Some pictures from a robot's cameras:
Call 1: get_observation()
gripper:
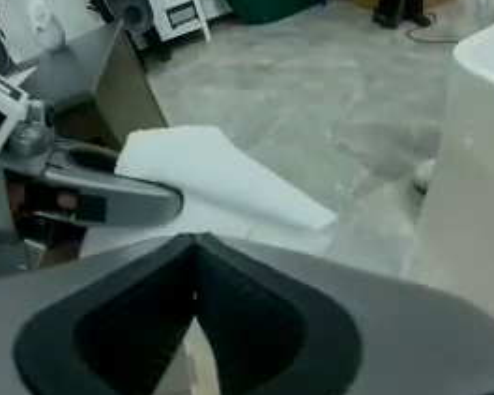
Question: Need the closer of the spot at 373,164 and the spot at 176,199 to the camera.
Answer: The spot at 176,199, by the look of it.

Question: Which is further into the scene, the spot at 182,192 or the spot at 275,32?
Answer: It's the spot at 275,32.

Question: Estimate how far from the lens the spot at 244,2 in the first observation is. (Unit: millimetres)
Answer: It's roughly 2177 mm from the lens.

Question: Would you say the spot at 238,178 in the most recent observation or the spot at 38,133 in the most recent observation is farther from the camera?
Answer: Looks like the spot at 238,178 in the most recent observation.

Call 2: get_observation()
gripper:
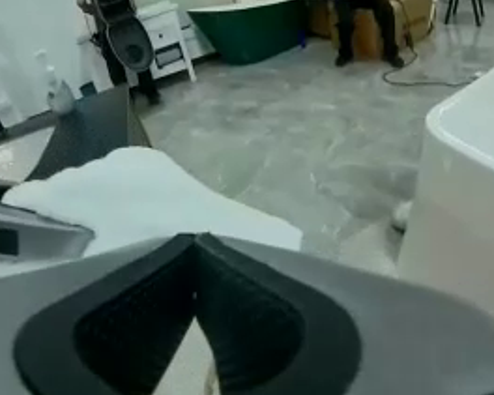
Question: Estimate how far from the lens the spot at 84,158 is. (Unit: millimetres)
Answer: About 421 mm.

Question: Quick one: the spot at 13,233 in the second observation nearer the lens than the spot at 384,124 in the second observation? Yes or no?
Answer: Yes.

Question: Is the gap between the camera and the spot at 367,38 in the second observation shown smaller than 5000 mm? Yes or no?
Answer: Yes.

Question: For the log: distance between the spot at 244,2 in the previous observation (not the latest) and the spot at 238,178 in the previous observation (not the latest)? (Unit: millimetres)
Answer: The distance is about 2625 mm.

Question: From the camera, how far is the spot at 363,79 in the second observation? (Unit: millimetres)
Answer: The spot at 363,79 in the second observation sits about 1926 mm away.

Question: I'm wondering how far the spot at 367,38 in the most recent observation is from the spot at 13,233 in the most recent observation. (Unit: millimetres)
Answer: They're about 2476 mm apart.

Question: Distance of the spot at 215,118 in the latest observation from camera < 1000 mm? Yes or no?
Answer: No.

